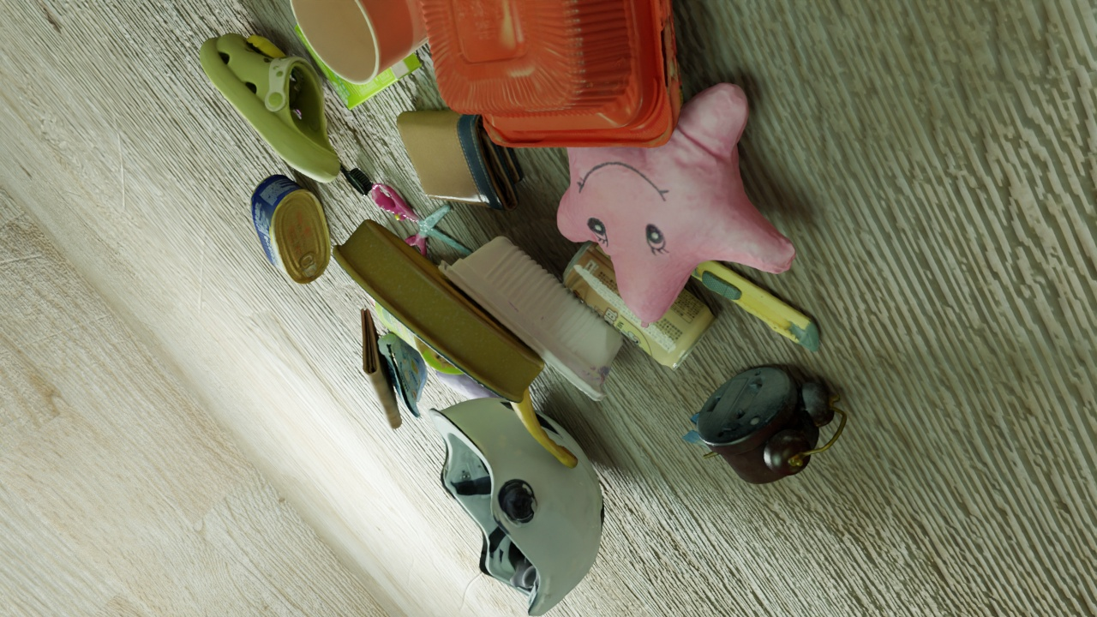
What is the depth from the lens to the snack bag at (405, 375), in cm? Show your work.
Edge pixels: (387, 332), (420, 416)
True size across the line of sight ~ 10.8 cm
Size in the image = sqrt((420 - 387)**2 + (416 - 332)**2) = 90 px
Focal length ~ 790 px
Distance = focal length * true size / size in the image = 790 * 10.8 / 90 = 94.8 cm
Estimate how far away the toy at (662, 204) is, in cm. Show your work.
Edge pixels: (557, 227), (738, 157)
True size across the line of sight ~ 13.0 cm
Size in the image = sqrt((738 - 557)**2 + (227 - 157)**2) = 194 px
Distance = focal length * true size / size in the image = 790 * 13.0 / 194 = 52.9 cm
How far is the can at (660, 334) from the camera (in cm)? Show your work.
Edge pixels: (578, 250), (696, 344)
True size across the line of sight ~ 11.9 cm
Size in the image = sqrt((696 - 578)**2 + (344 - 250)**2) = 151 px
Distance = focal length * true size / size in the image = 790 * 11.9 / 151 = 62.3 cm
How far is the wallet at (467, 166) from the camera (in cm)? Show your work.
Edge pixels: (411, 164), (521, 165)
True size across the line of sight ~ 9.5 cm
Size in the image = sqrt((521 - 411)**2 + (165 - 164)**2) = 110 px
Distance = focal length * true size / size in the image = 790 * 9.5 / 110 = 68.2 cm
